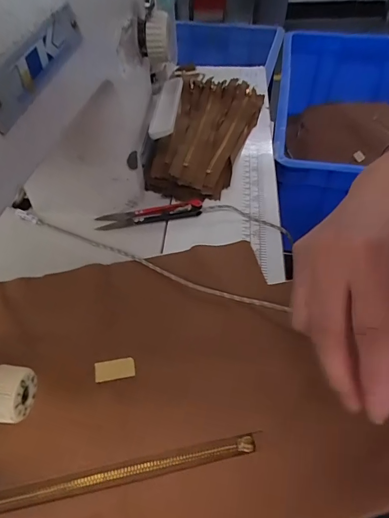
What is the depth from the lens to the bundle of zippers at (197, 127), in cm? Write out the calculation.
Opposite edges: (224, 80), (182, 200)
Actual size parallel to the image plane ≈ 15.5 cm
Size in the image = √((224 - 182)² + (200 - 80)²) = 127 px
Focal length ≈ 380 px
Distance = focal length · actual size / size in the image = 380 · 15.5 / 127 = 46.4 cm
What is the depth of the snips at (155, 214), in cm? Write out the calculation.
Opposite edges: (96, 220), (202, 203)
Actual size parallel to the image plane ≈ 10.6 cm
Size in the image = √((202 - 96)² + (220 - 203)²) = 107 px
Distance = focal length · actual size / size in the image = 380 · 10.6 / 107 = 37.6 cm
